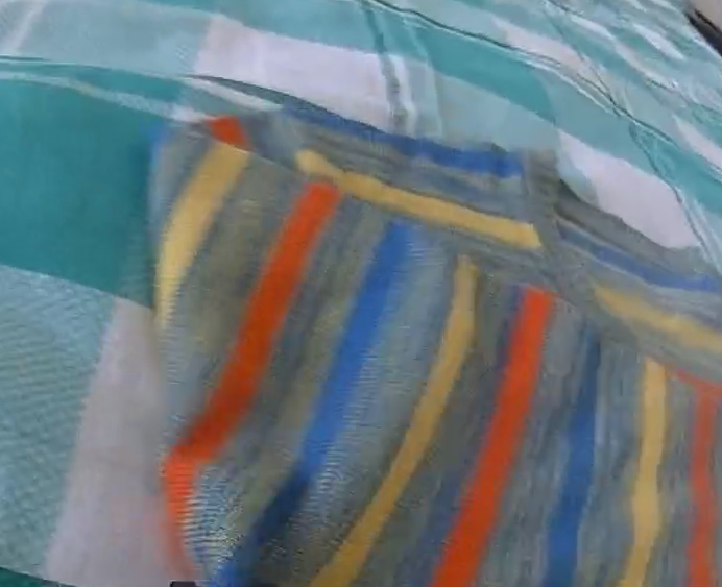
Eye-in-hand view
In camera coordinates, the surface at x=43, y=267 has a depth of 0.14 meters.
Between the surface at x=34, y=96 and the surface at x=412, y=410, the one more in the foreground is the surface at x=412, y=410.
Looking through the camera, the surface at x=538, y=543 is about 0.14 meters away.
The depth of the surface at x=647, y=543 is 0.16 meters.
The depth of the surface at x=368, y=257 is 0.18 meters.
